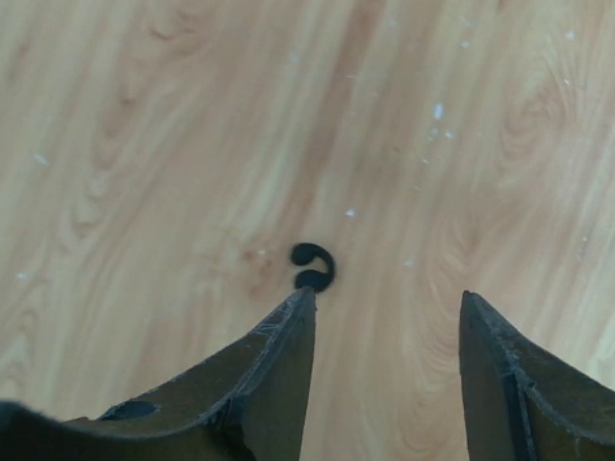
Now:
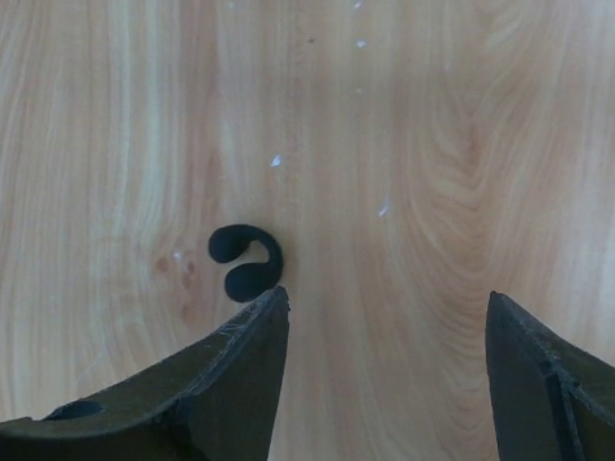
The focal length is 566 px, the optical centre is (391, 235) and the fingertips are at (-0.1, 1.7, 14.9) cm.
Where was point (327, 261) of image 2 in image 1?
[362, 284]
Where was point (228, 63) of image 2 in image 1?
[340, 144]
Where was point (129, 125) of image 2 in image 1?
[261, 160]
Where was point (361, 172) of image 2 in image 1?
[402, 235]
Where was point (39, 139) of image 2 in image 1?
[193, 150]
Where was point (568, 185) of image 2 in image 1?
[523, 279]
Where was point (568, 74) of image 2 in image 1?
[539, 215]
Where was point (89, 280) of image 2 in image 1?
[190, 251]
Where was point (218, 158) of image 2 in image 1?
[313, 198]
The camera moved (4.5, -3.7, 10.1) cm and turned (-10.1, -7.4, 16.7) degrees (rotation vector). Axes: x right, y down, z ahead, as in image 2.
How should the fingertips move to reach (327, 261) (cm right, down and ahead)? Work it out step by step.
Same point in image 1: (362, 284)
Lens distortion: small
Corrected for the turn = (362, 284) rotated by (10.1, 7.4, -16.7) degrees = (435, 181)
Disparity in x = 435 − 327 = 108 px
Pixels from centre = 435 − 391 = 44 px
Depth = (focal length × move right − pixels from centre × move ahead) ÷ disparity = (566 × 4.5 − 44 × 10.1) ÷ 108 = (2547 − 444.4) ÷ 108 = 2102.6 ÷ 108 = 19.5 cm
Right of the camera = (x − centre x) × depth ÷ focal length = (327 − 391) × 19.5 ÷ 566 = -2.2 cm
Down from the camera = (y − centre y) × depth ÷ focal length = (261 − 235) × 19.5 ÷ 566 = 0.9 cm
From the fingertips = (right, down, depth) − fingertips = (-2.2, 0.9, 19.5) − (-0.1, 1.7, 14.9) = (-2.1, -0.8, 4.6) cm
If I closed now, would that point be between the fingertips? no
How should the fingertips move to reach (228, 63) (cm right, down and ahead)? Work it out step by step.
Same point in image 1: (340, 144)
Lens distortion: small
Corrected for the turn = (340, 144) rotated by (10.1, 7.4, -16.7) degrees = (372, 49)
Disparity in x = 372 − 228 = 144 px
Pixels from centre = 372 − 391 = -19 px
Depth = (focal length × move right − pixels from centre × move ahead) ÷ disparity = (566 × 4.5 − (-19) × 10.1) ÷ 144 = (2547 − (-191.9)) ÷ 144 = 2738.9 ÷ 144 = 19.0 cm
Right of the camera = (x − centre x) × depth ÷ focal length = (228 − 391) × 19.0 ÷ 566 = -5.5 cm
Down from the camera = (y − centre y) × depth ÷ focal length = (63 − 235) × 19.0 ÷ 566 = -5.8 cm
From the fingertips = (right, down, depth) − fingertips = (-5.5, -5.8, 19.0) − (-0.1, 1.7, 14.9) = (-5.4, -7.5, 4.1) cm
If I closed now, would that point be between the fingertips? no
